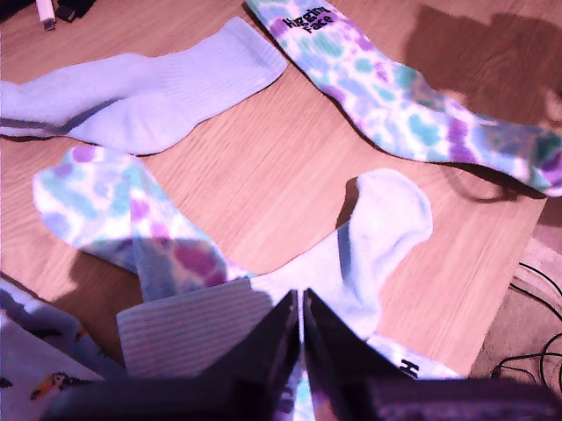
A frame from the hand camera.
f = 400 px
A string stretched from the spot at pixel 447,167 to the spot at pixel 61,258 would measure 29.6 centimeters.
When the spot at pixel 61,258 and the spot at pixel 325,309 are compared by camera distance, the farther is the spot at pixel 61,258.
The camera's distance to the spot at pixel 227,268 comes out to 25.9 centimeters.
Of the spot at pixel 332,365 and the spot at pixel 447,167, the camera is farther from the spot at pixel 447,167.
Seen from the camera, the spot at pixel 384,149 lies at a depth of 32.0 centimeters.
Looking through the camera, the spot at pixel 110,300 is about 25.1 centimeters away.
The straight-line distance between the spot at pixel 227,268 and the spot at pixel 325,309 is 15.5 centimeters.
